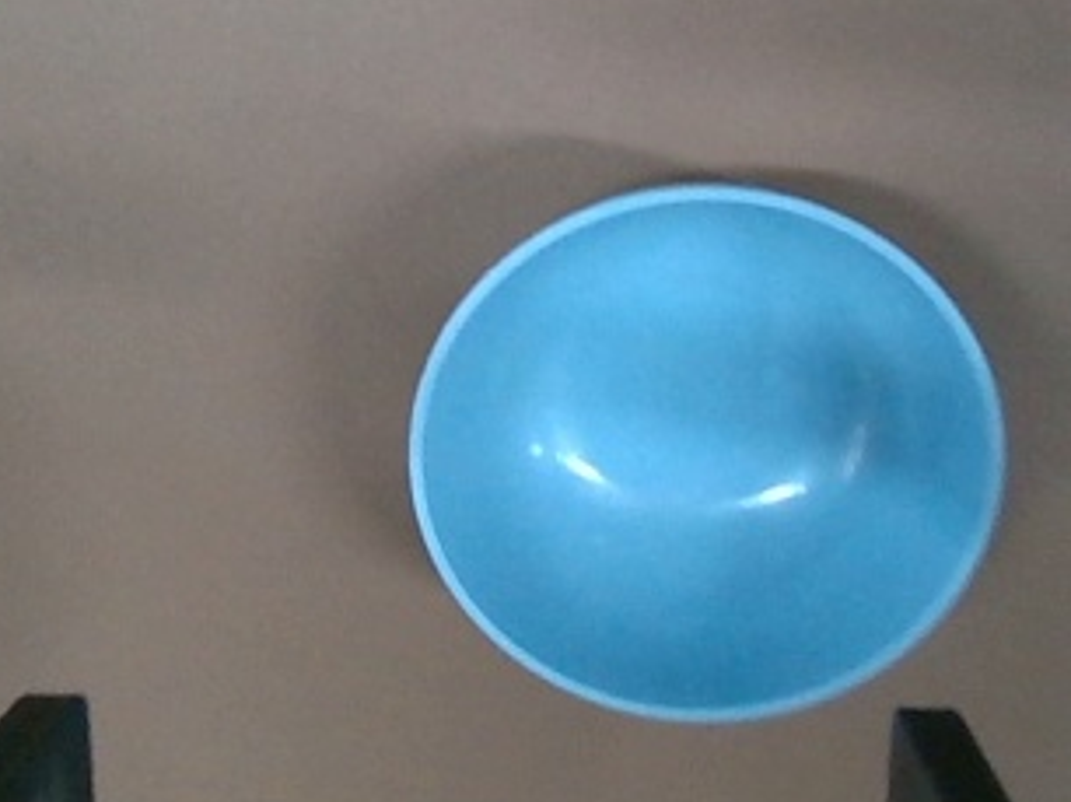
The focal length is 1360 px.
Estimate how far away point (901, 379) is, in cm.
33.7
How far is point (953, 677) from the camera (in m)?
0.389
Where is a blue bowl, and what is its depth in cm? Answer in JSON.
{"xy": [712, 418], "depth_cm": 36.1}
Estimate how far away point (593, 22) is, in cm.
33.7
